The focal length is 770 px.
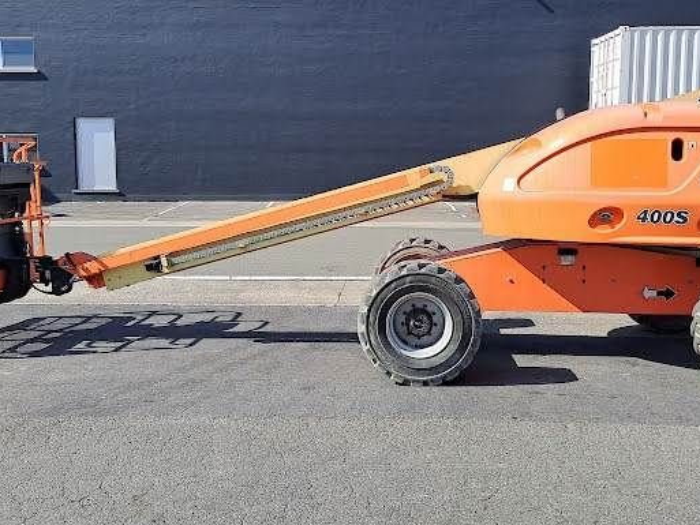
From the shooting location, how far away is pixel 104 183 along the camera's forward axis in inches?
983

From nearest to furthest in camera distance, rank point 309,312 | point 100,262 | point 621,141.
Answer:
point 621,141, point 100,262, point 309,312

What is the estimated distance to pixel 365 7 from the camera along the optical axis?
2388cm

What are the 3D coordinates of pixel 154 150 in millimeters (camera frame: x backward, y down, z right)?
(-24633, -3583, -6243)

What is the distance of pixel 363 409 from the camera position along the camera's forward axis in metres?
5.23

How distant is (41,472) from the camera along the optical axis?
419 centimetres

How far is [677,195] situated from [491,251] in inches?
54.8

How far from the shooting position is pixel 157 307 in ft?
28.8

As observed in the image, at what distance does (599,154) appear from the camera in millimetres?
5590

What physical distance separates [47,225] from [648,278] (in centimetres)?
1549

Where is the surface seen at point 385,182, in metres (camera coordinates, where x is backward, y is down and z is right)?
(-6.41, -0.67, 0.29)

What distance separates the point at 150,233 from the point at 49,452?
1239 cm

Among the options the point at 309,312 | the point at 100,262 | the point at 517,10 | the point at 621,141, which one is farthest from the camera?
the point at 517,10

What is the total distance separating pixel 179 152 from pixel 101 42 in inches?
166

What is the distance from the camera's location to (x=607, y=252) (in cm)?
592

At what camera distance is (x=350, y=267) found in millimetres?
11395

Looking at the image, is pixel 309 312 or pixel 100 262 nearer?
pixel 100 262

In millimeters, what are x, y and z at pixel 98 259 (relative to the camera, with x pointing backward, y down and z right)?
(-6675, -25, -2170)

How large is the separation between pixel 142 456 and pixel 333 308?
449 cm

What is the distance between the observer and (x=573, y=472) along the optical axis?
4.21m

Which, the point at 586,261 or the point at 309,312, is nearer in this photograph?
the point at 586,261

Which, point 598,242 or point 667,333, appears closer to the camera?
point 598,242

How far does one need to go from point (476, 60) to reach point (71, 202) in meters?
13.7
